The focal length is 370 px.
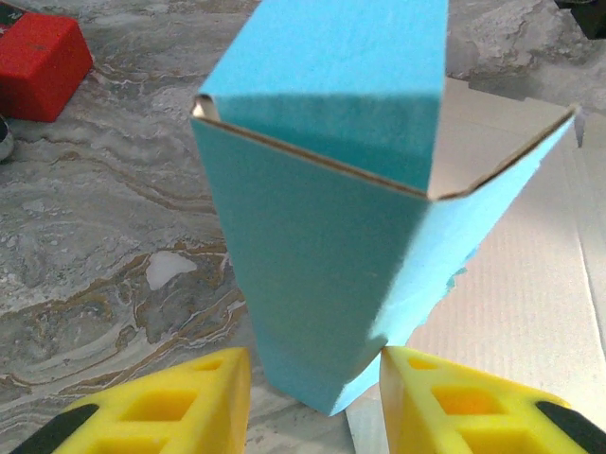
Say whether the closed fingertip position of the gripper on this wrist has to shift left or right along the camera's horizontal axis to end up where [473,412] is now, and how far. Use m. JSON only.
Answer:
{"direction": "right", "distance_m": 0.031}

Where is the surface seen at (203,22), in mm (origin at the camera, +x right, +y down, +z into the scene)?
(-81, -160, 287)

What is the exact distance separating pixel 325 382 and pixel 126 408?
0.064m

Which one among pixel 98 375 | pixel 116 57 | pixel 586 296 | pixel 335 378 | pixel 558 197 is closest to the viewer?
pixel 335 378

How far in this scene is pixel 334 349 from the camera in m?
0.090

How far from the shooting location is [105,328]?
152mm

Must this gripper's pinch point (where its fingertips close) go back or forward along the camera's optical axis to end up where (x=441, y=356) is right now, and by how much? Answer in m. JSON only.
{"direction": "forward", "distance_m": 0.067}

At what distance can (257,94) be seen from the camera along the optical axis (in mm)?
50

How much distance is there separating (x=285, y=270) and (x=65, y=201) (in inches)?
6.40

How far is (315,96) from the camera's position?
49mm

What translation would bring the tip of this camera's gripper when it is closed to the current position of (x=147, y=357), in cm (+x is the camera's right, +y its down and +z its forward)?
(-6.5, 1.7, 5.4)

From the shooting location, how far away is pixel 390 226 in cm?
5.1

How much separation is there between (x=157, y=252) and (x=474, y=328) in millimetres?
151

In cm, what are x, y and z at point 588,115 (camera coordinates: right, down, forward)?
(20.8, -8.3, 27.2)

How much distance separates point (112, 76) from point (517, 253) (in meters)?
0.267

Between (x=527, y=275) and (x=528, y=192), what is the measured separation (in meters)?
0.060

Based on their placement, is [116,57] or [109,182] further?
[116,57]

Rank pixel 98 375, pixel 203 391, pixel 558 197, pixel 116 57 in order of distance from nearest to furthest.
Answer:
pixel 203 391 < pixel 98 375 < pixel 558 197 < pixel 116 57

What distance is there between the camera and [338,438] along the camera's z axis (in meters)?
0.138

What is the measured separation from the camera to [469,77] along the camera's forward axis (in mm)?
283

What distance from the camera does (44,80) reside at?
0.199 m

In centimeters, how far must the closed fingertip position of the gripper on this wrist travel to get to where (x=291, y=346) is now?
1.1

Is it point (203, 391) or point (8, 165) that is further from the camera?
point (8, 165)

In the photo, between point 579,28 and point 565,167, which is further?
point 579,28

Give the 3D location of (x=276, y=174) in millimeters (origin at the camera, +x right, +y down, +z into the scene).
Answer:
(-5, -8, 53)

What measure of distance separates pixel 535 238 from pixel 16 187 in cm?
27.3

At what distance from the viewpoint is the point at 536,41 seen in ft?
1.076
